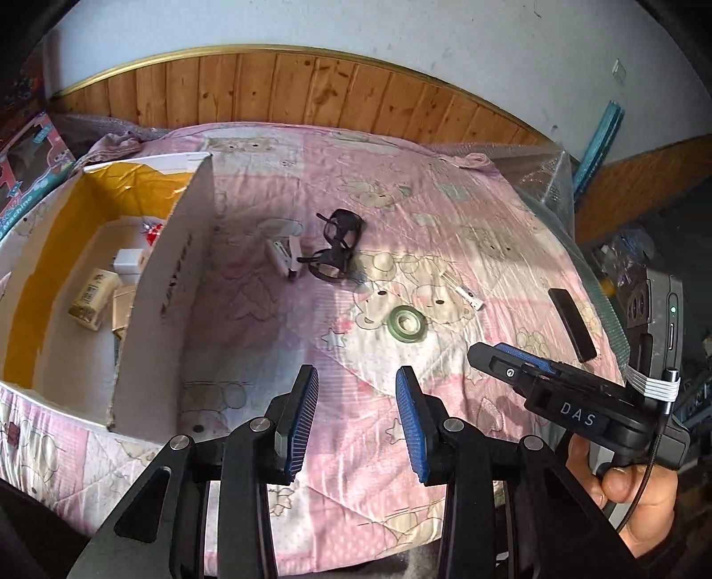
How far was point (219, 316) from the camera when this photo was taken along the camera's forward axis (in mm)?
280

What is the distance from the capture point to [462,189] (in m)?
0.62

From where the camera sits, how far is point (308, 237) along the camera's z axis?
0.38m

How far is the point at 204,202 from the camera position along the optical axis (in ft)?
0.89

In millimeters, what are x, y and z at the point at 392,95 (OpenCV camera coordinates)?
(92, -525, 546)

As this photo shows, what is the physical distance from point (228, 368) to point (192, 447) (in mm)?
205

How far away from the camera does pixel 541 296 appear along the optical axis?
0.46 m

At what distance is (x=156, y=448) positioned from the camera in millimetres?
182

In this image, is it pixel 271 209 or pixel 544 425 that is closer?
pixel 544 425

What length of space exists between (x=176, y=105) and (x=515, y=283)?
0.87 metres

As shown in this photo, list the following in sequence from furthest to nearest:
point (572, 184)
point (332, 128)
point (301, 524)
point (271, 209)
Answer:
1. point (572, 184)
2. point (332, 128)
3. point (271, 209)
4. point (301, 524)

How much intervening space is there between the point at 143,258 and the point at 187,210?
0.13 m

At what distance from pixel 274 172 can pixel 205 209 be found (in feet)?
0.74

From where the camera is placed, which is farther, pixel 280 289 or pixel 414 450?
pixel 280 289

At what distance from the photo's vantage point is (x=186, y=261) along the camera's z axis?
237 millimetres

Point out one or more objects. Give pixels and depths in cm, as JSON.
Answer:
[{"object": "black bar", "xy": [572, 324], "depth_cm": 43.5}]

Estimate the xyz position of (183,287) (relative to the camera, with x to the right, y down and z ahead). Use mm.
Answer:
(-173, -14, 234)

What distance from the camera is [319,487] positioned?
20.9cm
